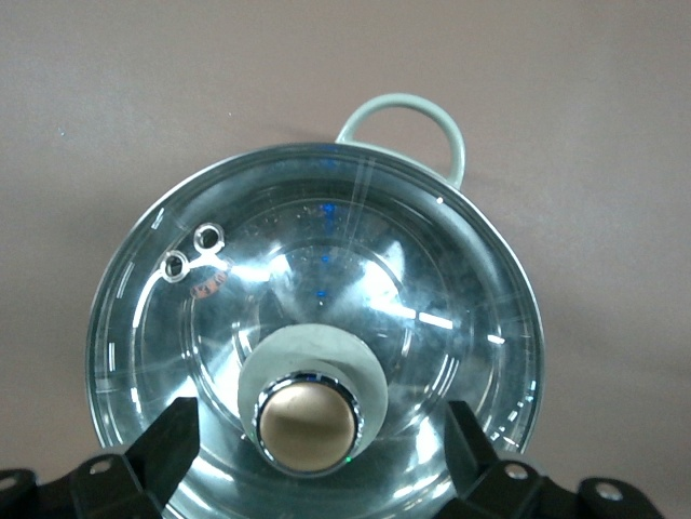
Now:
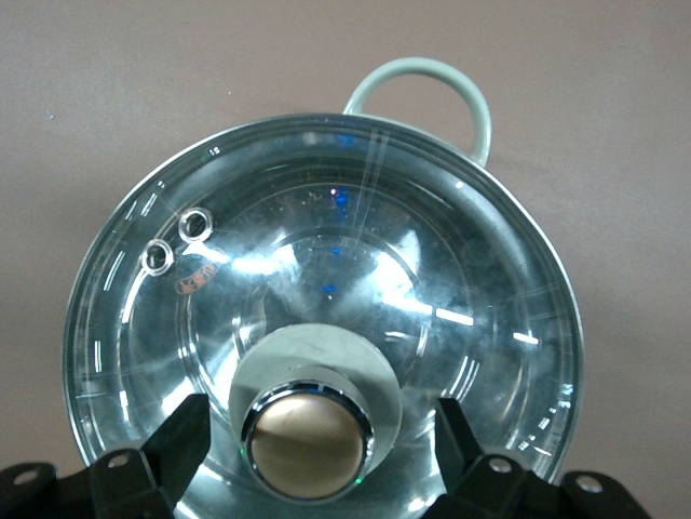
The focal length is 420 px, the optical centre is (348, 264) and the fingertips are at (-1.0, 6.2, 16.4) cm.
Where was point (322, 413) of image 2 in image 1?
[321, 398]
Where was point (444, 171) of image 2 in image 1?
[424, 192]
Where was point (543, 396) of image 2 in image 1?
[512, 391]
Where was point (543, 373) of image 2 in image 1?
[511, 370]
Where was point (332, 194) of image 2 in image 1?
[324, 208]
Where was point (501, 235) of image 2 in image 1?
[474, 247]
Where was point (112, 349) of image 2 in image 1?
[127, 350]
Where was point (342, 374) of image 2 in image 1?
[337, 367]
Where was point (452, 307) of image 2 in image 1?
[431, 310]
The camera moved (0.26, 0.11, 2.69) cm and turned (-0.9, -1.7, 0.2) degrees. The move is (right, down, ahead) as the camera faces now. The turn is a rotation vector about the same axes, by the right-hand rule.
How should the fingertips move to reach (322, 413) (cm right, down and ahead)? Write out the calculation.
In image 1: (321, 398)
Lens distortion: small
Without the rotation = (321, 398) rotated by (0.9, 1.7, -0.2) degrees = (334, 391)
Disparity in y = 391 - 413 = -22 px
Pixels from centre = 391 - 264 = 127 px
Depth = (focal length * move down - pixels from centre * move ahead) / disparity = (420 * 0.11 - 127 * 2.69) / (-22) = (46.2 - 341.63) / (-22) = -295.43 / (-22) = 13.4 cm
Right of the camera = (x - centre x) * depth / focal length = (322 - 348) * 13.4 / 420 = -0.8 cm
Down from the camera = (y - centre y) * depth / focal length = (413 - 264) * 13.4 / 420 = 4.8 cm
Offset = (right, down, depth) - fingertips = (-0.8, 4.8, 13.4) - (-1.0, 6.2, 16.4) = (0.2, -1.4, -3.0) cm
Is that point where the fingertips would close? maybe
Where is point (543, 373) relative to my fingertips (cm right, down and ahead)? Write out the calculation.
In image 1: (511, 370)
Lens distortion: small
Without the rotation = (511, 370) rotated by (0.9, 1.7, -0.2) degrees = (525, 364)
Disparity in x = 525 - 543 = -18 px
Pixels from centre = 525 - 348 = 177 px
Depth = (focal length * move right - pixels from centre * move ahead) / disparity = (420 * 0.26 - 177 * 2.69) / (-18) = (109.2 - 476.13) / (-18) = -366.93 / (-18) = 20.4 cm
Right of the camera = (x - centre x) * depth / focal length = (543 - 348) * 20.4 / 420 = 9.5 cm
Down from the camera = (y - centre y) * depth / focal length = (373 - 264) * 20.4 / 420 = 5.3 cm
Offset = (right, down, depth) - fingertips = (9.5, 5.3, 20.4) - (-1.0, 6.2, 16.4) = (10.5, -0.9, 4.0) cm
Is that point where the fingertips would close? no
